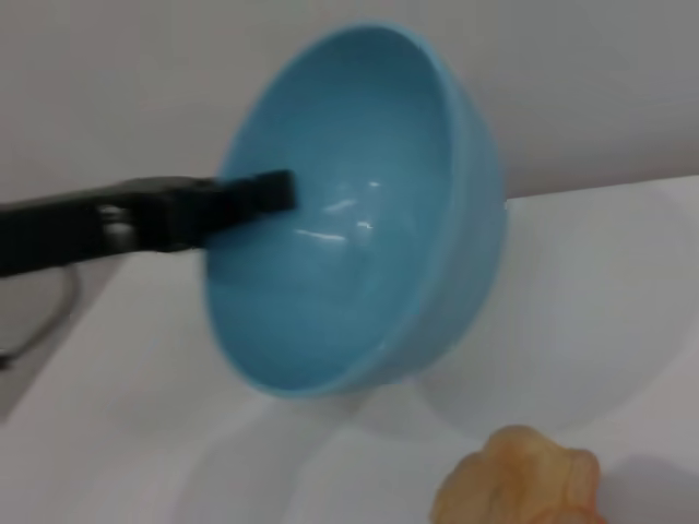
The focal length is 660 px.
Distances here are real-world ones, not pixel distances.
Let me check the distance from point 282,257 to point 355,247.
0.040 meters

Quick one: point 172,85 or point 544,130, which is farther out from the camera?
point 172,85

what is distance of point 208,293 to the camera
0.349 meters

How distant is point 544,130 from point 327,212?
0.144 meters

Point 327,212 nearer to the lens than point 181,91? True or false?
true

what depth is point 355,247 at
0.356 meters

Not the pixel distance, the real one: how far is point 181,91 from point 208,293?
0.225 meters

What's the depth to point 282,257?
0.356 meters

